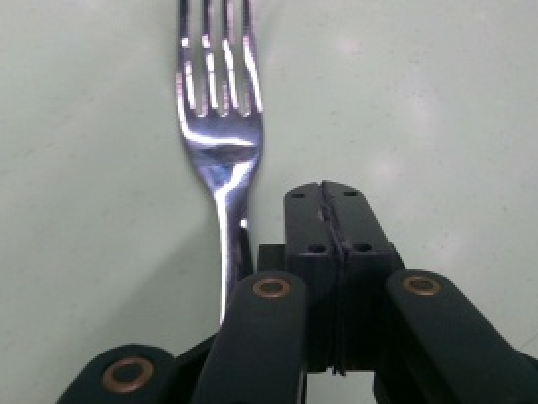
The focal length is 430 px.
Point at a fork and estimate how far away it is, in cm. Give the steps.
Pixel: (218, 94)
Opposite edges: (191, 161), (260, 153)
Apparent size = √((260 - 191)² + (161 - 153)²) = 69 px
Physical size ≈ 2.1 cm
Distance from the camera = focal length · physical size / apparent size = 430 · 2.1 / 69 = 13.1 cm
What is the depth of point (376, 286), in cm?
8.3
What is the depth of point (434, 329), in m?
0.066
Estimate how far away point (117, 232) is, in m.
0.118
